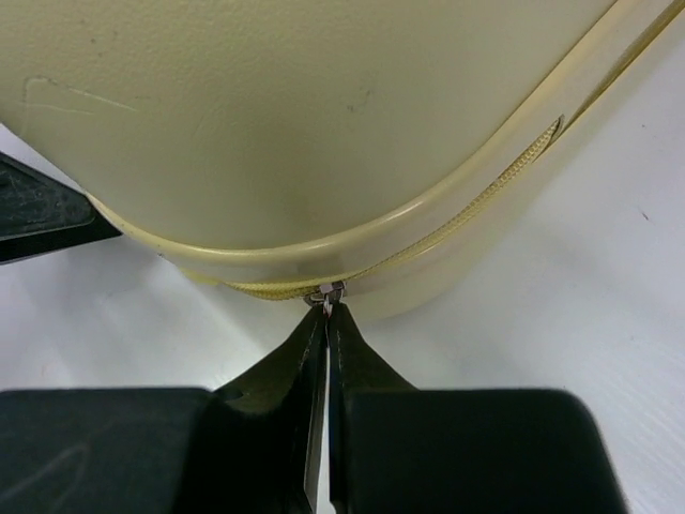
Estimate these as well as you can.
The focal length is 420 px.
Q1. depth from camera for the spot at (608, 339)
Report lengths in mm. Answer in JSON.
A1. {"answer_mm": 194}

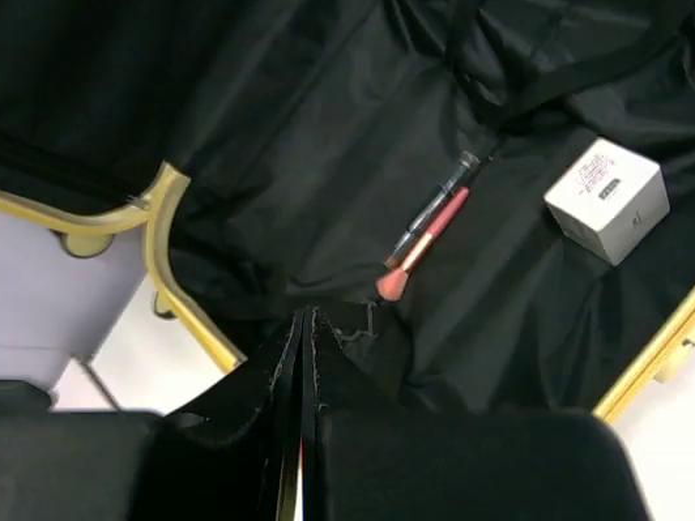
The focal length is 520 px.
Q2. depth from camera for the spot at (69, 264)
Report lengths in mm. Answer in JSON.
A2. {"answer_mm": 576}

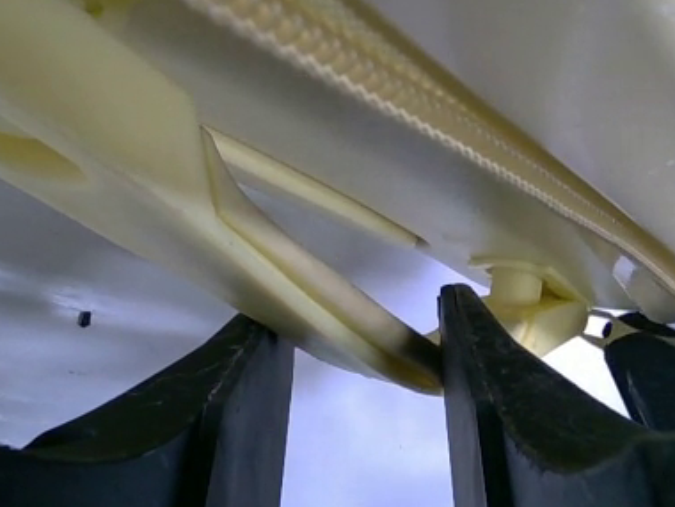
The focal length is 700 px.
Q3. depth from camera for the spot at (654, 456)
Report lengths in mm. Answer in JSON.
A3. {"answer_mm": 36}

